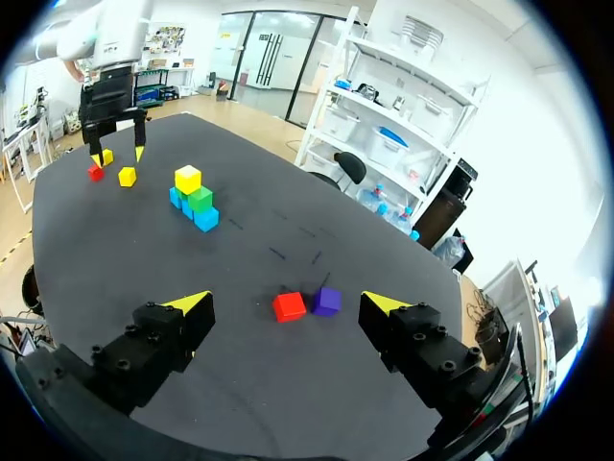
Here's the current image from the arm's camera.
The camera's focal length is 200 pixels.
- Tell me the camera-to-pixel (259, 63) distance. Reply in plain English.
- Its depth is about 295.1cm.
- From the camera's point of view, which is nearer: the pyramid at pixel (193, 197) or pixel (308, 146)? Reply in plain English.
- The pyramid at pixel (193, 197) is nearer the lens.
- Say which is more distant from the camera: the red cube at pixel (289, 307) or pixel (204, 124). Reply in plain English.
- The more distant is pixel (204, 124).
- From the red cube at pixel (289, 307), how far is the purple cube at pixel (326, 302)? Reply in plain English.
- I get 5.4cm.
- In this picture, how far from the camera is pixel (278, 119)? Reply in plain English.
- Its depth is about 335.3cm.
